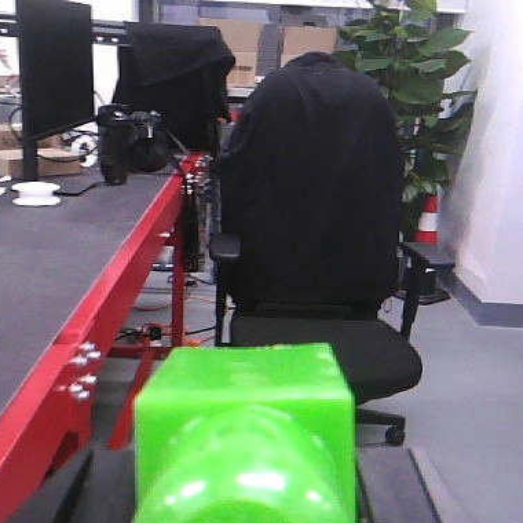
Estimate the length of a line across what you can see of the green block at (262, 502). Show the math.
Actual size ≈ 2.9 cm
Endpoints: (139, 502), (354, 502)
Size in the image = 354 - 139 = 215 px
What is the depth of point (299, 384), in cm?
10.1
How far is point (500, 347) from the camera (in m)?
3.96
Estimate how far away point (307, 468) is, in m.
0.09
